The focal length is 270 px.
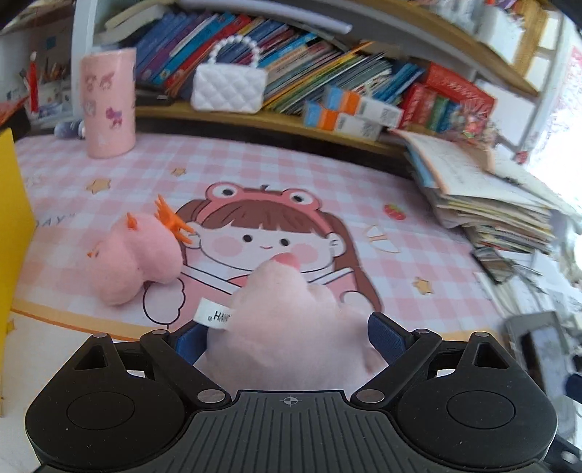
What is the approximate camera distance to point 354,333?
12.7cm

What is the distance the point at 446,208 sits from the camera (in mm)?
343

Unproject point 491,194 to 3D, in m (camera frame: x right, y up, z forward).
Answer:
(0.278, 0.080, 0.299)

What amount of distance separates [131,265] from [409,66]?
0.586 metres

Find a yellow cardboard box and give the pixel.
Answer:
(11, 233)

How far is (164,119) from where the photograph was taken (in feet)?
1.345

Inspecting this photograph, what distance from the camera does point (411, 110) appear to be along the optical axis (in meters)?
0.472

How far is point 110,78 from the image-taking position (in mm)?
245

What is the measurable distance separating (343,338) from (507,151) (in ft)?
2.194

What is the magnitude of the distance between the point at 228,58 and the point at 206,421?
51.1 cm

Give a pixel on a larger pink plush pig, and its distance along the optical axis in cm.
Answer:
(291, 320), 11.7 cm

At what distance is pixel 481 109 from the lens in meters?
0.458

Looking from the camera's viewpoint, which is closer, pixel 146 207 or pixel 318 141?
pixel 146 207

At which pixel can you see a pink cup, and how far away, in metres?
(107, 104), 0.267 metres

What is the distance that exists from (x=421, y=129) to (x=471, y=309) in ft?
1.511

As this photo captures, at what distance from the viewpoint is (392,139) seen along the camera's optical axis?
471 millimetres

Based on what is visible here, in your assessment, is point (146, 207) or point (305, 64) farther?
point (305, 64)

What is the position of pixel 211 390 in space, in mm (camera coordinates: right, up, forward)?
(-21, -36, 62)

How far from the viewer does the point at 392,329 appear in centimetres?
11.1

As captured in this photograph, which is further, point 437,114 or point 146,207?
point 437,114
